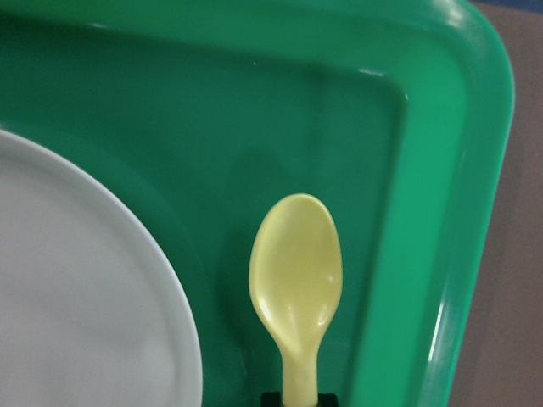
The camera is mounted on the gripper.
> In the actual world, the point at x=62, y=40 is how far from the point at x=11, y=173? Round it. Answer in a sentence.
I get 5 cm.
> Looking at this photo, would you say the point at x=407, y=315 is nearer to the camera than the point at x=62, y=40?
nope
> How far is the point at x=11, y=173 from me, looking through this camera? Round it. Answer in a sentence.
It's roughly 15 cm from the lens.
